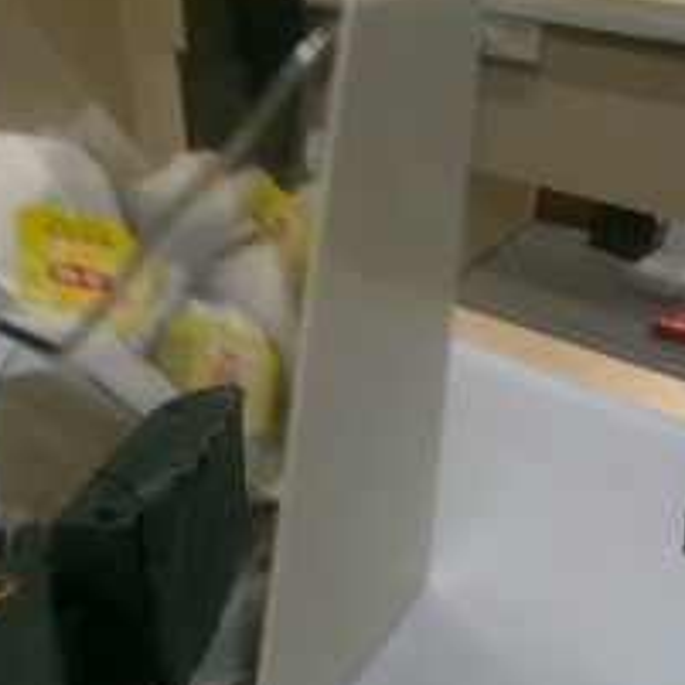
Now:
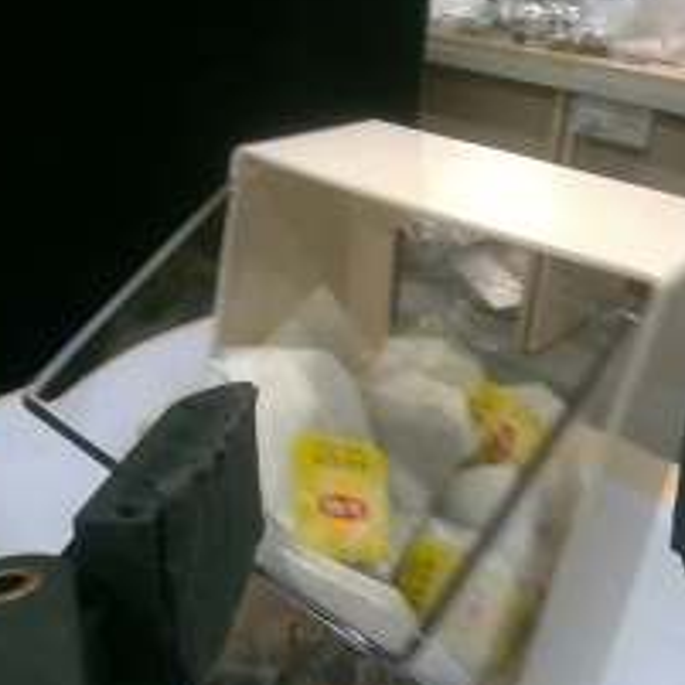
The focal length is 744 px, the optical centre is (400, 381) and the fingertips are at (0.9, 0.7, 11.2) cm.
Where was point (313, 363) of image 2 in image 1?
[53, 150]
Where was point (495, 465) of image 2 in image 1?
[256, 245]
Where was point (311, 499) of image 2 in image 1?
[39, 265]
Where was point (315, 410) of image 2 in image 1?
[48, 187]
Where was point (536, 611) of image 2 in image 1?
[290, 371]
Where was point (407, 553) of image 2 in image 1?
[163, 329]
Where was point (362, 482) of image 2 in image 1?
[104, 257]
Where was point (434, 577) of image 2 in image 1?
[195, 354]
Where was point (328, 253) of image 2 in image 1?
[102, 73]
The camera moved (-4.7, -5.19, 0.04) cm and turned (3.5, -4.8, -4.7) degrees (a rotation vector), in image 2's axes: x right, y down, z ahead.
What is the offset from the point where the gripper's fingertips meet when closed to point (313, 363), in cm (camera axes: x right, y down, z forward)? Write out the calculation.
In image 1: (53, 150)
Lens distortion: small
Without the rotation = (53, 150) rotated by (-3.5, 4.8, 4.7) degrees = (148, 182)
Shift in y = 182 - 363 = -181 px
Pixels from centre = 182 - 381 = -199 px
Depth = (focal length * move down - pixels from centre * move ahead) / shift = (744 * (-5.19) - (-199) * 0.04) / (-181) = (-3861.36 - (-7.96)) / (-181) = -3853.4 / (-181) = 21.3 cm
Right of the camera = (x - centre x) * depth / focal length = (313 - 400) * 21.3 / 744 = -2.5 cm
Down from the camera = (y - centre y) * depth / focal length = (363 - 381) * 21.3 / 744 = -0.5 cm
From the fingertips = (right, down, depth) - fingertips = (-2.5, -0.5, 21.3) - (0.9, 0.7, 11.2) = (-3.4, -1.2, 10.1) cm
If I closed now, would that point be between the fingertips? no
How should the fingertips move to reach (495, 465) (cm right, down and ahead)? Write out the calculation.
In image 1: (256, 245)
Lens distortion: small
Without the rotation = (256, 245) rotated by (-3.5, 4.8, 4.7) degrees = (330, 284)
Shift in y = 284 - 465 = -181 px
Pixels from centre = 284 - 381 = -97 px
Depth = (focal length * move down - pixels from centre * move ahead) / shift = (744 * (-5.19) - (-97) * 0.04) / (-181) = (-3861.36 - (-3.88)) / (-181) = -3857.48 / (-181) = 21.3 cm
Right of the camera = (x - centre x) * depth / focal length = (495 - 400) * 21.3 / 744 = 2.7 cm
Down from the camera = (y - centre y) * depth / focal length = (465 - 381) * 21.3 / 744 = 2.4 cm
From the fingertips = (right, down, depth) - fingertips = (2.7, 2.4, 21.3) - (0.9, 0.7, 11.2) = (1.8, 1.7, 10.1) cm
If I closed now, would that point be between the fingertips? no
